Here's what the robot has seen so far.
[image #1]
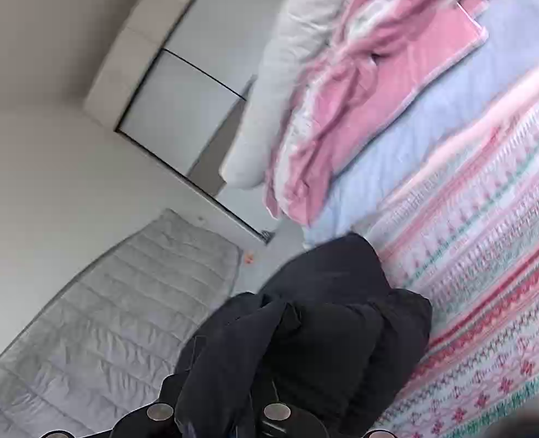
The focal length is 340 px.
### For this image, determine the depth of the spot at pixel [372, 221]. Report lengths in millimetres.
about 826 mm

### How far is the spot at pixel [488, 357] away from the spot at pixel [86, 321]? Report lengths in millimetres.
about 1317 mm

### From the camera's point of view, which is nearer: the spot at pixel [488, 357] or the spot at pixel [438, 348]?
the spot at pixel [488, 357]

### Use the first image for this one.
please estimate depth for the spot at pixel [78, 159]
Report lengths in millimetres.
about 2024 mm

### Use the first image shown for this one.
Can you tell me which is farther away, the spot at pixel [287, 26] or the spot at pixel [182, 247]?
the spot at pixel [182, 247]

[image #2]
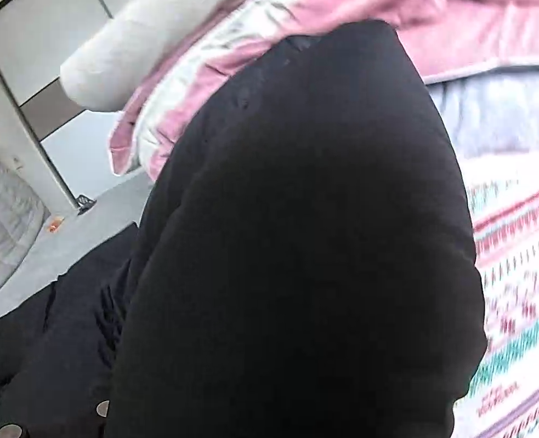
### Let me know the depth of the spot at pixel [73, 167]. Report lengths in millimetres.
about 1946 mm

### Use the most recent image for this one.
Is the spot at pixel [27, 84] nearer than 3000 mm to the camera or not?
yep

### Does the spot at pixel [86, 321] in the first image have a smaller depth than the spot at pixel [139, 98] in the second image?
nope

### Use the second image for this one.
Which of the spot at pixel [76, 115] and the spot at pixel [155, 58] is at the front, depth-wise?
the spot at pixel [155, 58]

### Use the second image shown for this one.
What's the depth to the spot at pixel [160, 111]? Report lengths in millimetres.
about 463 mm

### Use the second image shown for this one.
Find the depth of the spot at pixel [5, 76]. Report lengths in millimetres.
about 1587 mm

